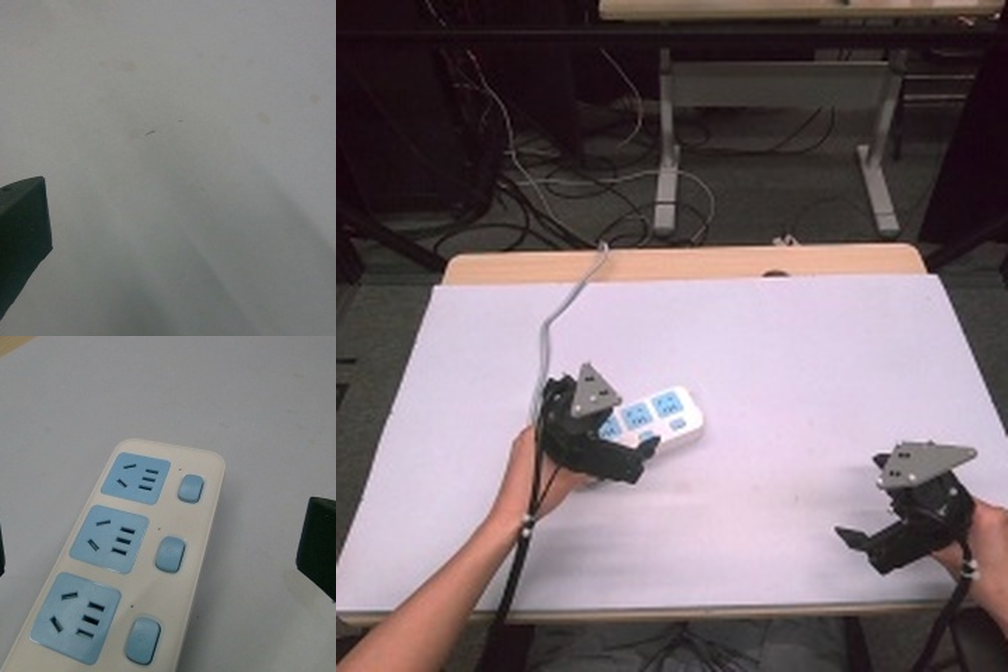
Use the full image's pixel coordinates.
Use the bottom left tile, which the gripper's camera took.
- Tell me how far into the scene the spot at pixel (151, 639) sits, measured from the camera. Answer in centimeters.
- 12.9 cm
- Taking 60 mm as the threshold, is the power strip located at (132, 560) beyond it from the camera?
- yes
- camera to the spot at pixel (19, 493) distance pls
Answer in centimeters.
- 21.2 cm
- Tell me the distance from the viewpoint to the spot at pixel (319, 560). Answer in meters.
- 0.092 m
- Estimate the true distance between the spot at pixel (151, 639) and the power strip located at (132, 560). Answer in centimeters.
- 3.8 cm
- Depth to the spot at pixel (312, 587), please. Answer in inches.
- 6.8 in
